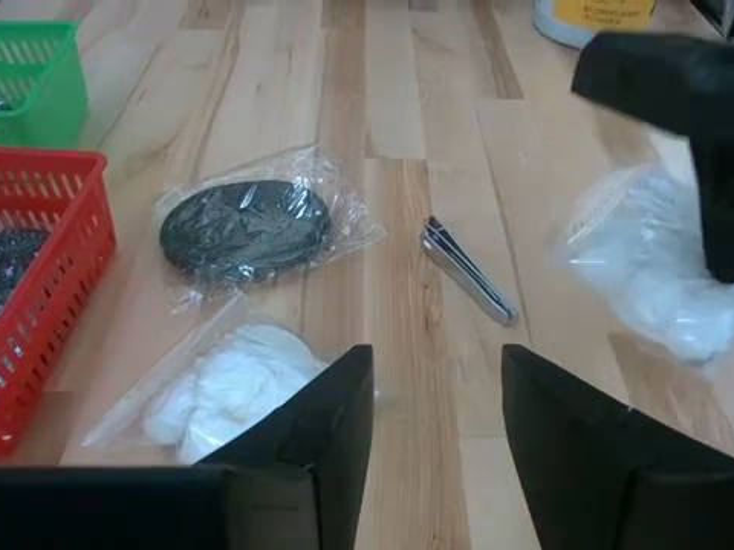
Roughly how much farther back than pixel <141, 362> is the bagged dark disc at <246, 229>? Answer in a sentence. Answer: Relative to pixel <141, 362>, the bagged dark disc at <246, 229> is further back by 1.8 inches.
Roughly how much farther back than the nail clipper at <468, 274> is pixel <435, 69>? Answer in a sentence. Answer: Relative to the nail clipper at <468, 274>, pixel <435, 69> is further back by 6.2 inches.
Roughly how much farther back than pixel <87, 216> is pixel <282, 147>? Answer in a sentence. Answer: Relative to pixel <87, 216>, pixel <282, 147> is further back by 4.1 inches.
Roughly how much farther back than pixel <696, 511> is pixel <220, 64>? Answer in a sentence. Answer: Relative to pixel <696, 511>, pixel <220, 64> is further back by 15.2 inches.
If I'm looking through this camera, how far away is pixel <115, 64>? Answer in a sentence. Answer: Measured from the camera, pixel <115, 64> is 17.0 inches away.
